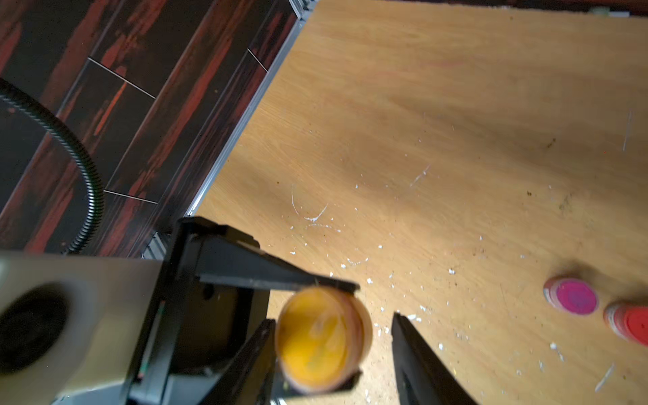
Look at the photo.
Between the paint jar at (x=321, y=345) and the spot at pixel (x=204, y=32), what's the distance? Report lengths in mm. 675 mm
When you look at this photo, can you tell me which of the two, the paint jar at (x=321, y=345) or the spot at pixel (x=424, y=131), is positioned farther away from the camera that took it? The spot at pixel (x=424, y=131)
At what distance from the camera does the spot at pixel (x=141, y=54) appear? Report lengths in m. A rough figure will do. 0.47 m
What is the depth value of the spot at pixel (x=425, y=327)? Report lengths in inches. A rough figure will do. 12 in
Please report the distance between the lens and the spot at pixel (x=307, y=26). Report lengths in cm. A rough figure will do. 56 cm
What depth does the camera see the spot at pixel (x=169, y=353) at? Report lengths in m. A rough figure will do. 0.10 m
